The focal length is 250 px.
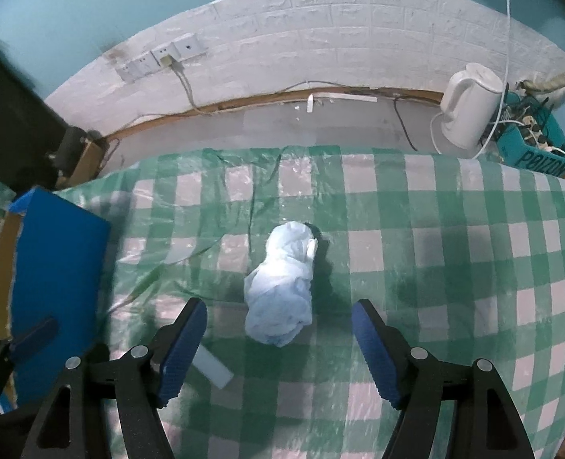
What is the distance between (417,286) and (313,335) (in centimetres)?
9.9

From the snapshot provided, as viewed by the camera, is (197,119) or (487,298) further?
(197,119)

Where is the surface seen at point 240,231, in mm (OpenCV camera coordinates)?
(-39, 2, 225)

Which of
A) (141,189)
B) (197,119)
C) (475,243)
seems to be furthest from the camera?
(197,119)

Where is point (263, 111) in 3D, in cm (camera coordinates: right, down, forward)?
(-6.2, -40.0, 77.5)

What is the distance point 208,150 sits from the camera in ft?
0.81

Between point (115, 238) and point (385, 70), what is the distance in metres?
0.81

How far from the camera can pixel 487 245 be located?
178mm

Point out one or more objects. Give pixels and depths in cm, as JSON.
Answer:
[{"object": "bench", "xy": [470, 261], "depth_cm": 18.0}]

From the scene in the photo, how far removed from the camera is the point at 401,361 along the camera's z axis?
2.64 inches

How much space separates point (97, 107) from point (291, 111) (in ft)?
2.70

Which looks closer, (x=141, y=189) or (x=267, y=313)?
(x=267, y=313)

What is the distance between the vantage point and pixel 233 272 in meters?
0.22

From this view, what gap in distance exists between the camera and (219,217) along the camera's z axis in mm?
232

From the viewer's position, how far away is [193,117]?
0.84m

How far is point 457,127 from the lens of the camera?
546 millimetres

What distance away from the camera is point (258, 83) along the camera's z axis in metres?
0.72

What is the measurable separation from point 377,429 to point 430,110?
2.843ft
